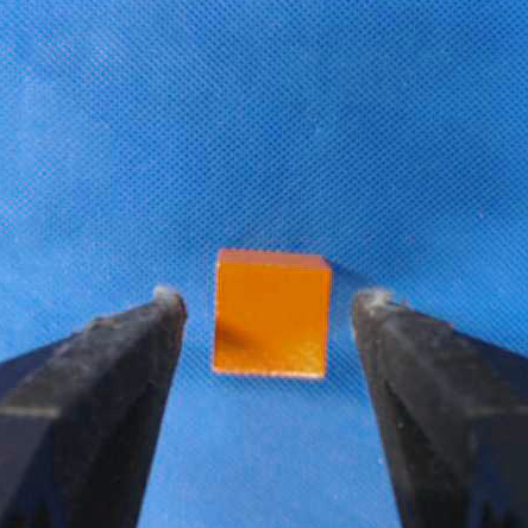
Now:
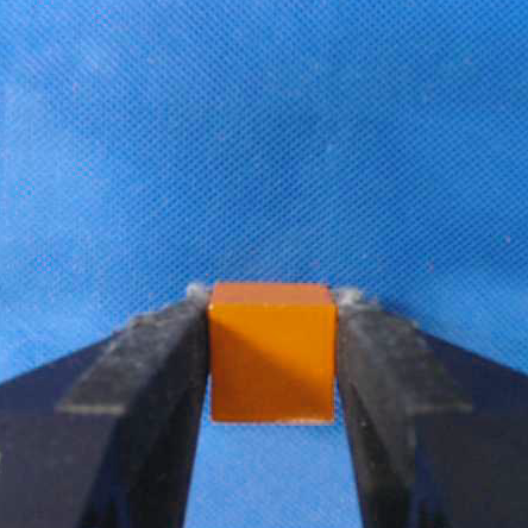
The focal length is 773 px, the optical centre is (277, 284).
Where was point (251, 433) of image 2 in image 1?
[247, 393]
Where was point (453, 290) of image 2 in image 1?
[432, 261]
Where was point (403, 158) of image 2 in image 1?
[385, 140]
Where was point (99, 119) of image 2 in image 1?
[108, 105]
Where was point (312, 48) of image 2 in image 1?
[301, 39]
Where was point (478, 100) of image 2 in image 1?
[454, 87]
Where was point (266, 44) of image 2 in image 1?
[260, 36]
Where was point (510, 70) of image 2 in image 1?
[483, 60]
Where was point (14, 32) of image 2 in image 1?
[31, 26]
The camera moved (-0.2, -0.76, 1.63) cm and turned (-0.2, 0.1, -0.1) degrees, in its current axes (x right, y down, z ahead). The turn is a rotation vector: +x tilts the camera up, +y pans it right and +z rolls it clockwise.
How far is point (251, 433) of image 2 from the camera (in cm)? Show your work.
Match in image 1: (247, 393)
Lens distortion: small
Without the rotation = (247, 393) rotated by (0.2, -0.1, 0.1) degrees = (245, 390)
Shift in y = 390 - 433 = -43 px
Pixels from centre = 390 - 284 = 106 px
Depth = (focal length · move down - pixels from centre · move ahead) / shift = (773 · (-0.76) - 106 · 1.63) / (-43) = (-587.48 - 172.78) / (-43) = -760.26 / (-43) = 17.7 cm
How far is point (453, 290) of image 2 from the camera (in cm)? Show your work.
Match in image 1: (432, 261)
Lens distortion: small
Without the rotation = (432, 261) rotated by (0.2, -0.1, 0.1) degrees = (431, 259)
Shift in y = 259 - 290 = -31 px
Pixels from centre = 259 - 284 = -25 px
Depth = (focal length · move down - pixels from centre · move ahead) / shift = (773 · (-0.76) - (-25) · 1.63) / (-31) = (-587.48 - (-40.75)) / (-31) = -546.73 / (-31) = 17.6 cm
